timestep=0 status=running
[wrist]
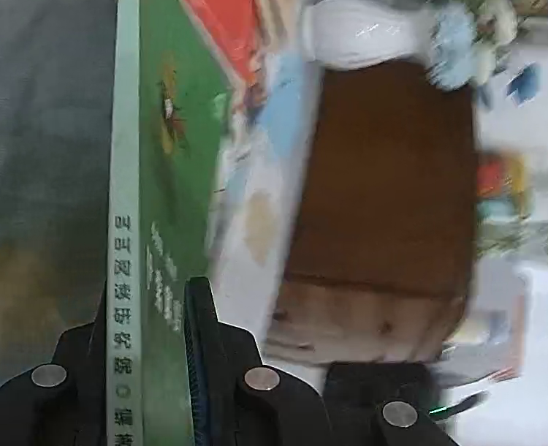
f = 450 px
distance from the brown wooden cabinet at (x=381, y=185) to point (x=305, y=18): 232 millimetres
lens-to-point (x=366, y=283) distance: 539 millimetres
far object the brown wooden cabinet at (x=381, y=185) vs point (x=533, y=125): point (x=533, y=125)
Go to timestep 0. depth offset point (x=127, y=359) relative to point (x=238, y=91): -194 millimetres
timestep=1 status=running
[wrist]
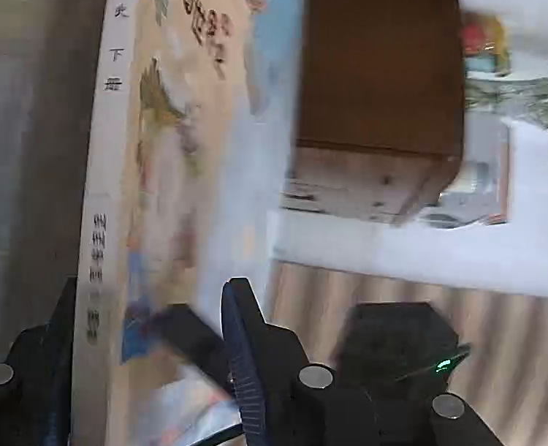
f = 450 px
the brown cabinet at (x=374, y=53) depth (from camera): 592 millimetres
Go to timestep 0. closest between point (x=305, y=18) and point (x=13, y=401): point (x=13, y=401)
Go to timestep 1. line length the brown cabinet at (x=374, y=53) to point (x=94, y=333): 596 millimetres
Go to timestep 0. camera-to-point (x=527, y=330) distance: 1069 millimetres
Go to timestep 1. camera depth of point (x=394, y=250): 1788 millimetres
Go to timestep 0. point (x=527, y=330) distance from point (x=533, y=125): 613 millimetres
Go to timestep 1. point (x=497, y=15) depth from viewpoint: 796 millimetres
